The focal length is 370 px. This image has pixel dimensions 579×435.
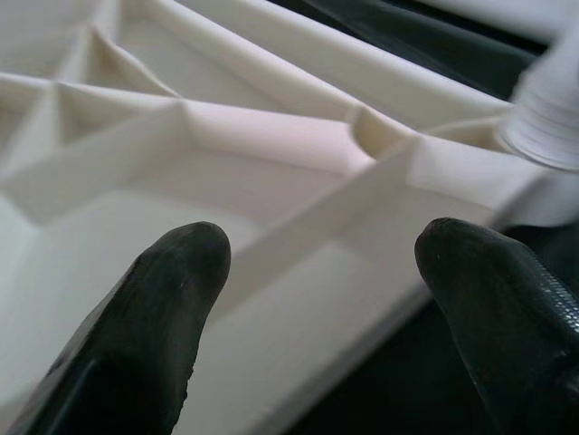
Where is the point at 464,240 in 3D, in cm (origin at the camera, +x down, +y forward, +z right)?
(0.6, 8.2, 3.9)

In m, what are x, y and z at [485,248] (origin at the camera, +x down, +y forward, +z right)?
(0.007, 0.075, 0.039)

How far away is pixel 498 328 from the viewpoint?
0.067 metres

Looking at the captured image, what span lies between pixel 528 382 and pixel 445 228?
0.040m

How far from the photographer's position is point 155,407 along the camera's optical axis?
2.40 inches

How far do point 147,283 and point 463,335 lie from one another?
0.064 metres

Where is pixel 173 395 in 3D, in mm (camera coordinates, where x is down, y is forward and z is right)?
(32, 65, -22)

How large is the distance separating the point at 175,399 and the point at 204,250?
0.104ft

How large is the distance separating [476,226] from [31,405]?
9.2 centimetres

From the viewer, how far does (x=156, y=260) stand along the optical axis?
0.072 m

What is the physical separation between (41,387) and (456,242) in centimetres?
8.4

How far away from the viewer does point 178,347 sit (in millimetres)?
69

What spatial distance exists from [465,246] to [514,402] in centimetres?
3.1

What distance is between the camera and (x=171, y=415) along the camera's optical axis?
0.065m

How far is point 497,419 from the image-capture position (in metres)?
0.067

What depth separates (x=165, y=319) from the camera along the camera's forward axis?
0.213 feet

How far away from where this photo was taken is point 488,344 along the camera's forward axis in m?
0.069

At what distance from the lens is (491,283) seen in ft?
0.228
